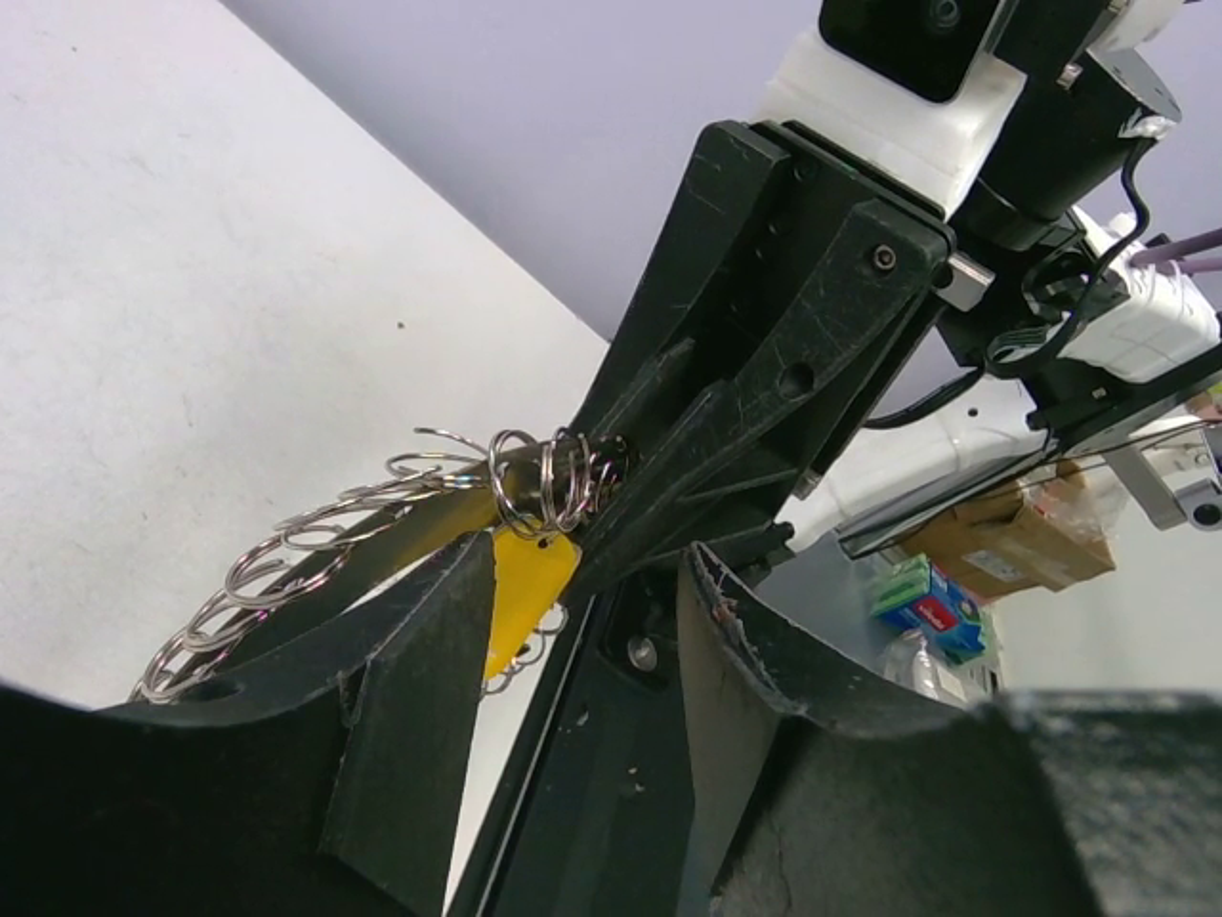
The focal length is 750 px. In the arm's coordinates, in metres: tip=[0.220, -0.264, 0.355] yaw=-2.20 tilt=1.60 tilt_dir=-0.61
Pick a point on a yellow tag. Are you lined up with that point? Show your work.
Yellow tag: pixel (531, 568)
Spot straight below the gripper: (170, 871)
Error right in the picture ≈ 0.006 m
Error up in the picture ≈ 0.014 m
Picture right, in the arm's axes = (cos(yaw), sin(yaw)) = (cos(-2.20), sin(-2.20)) = (-0.589, -0.808)
Picture up, in the arm's axes = (-sin(yaw), cos(yaw)) = (0.808, -0.589)
Move = error right × picture right + error up × picture up = 0.006 × (-0.589, -0.808) + 0.014 × (0.808, -0.589) = (0.008, -0.013) m
New position = tip + move = (0.220, -0.264) + (0.008, -0.013) = (0.228, -0.277) m
Distance to move = √(0.008² + (-0.013)²) = 0.015 m
Lined up (within 0.02 m)? 0.015 < 0.02, so yes
